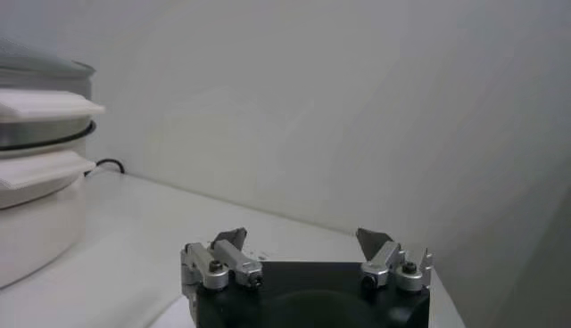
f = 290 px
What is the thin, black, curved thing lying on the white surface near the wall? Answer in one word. Cable
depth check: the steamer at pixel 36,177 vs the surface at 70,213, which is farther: surface at 70,213
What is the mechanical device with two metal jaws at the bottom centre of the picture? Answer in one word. Gripper
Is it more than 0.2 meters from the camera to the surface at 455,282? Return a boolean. True
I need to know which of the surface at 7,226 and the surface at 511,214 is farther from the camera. surface at 511,214
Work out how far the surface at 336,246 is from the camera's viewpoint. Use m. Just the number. 0.514
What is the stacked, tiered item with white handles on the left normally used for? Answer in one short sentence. It is used for steaming food.
